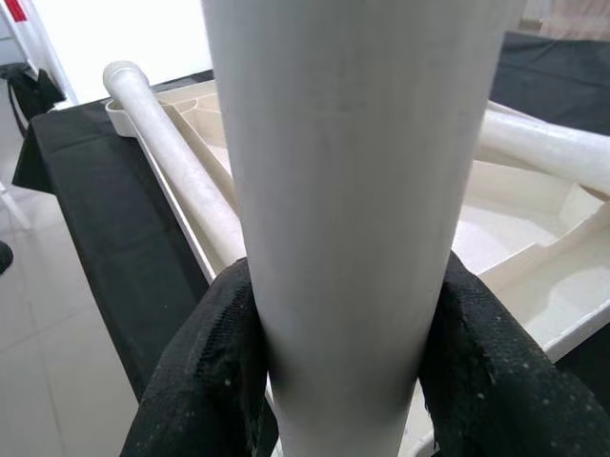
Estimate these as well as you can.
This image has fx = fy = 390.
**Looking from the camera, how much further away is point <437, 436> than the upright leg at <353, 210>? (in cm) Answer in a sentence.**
Point <437, 436> is 2.1 cm farther back.

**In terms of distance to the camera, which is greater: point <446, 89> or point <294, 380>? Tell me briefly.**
Looks like point <294, 380>.

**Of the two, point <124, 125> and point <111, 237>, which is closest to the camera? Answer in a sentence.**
Point <111, 237> is the nearer one.

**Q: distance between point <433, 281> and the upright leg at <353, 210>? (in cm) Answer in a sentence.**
That's roughly 2.0 cm.

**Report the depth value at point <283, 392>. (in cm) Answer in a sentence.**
That's 8.0 cm.

